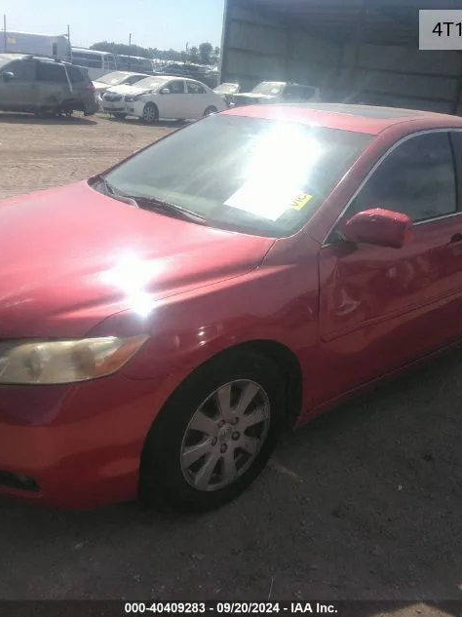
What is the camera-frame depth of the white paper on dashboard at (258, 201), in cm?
303.1
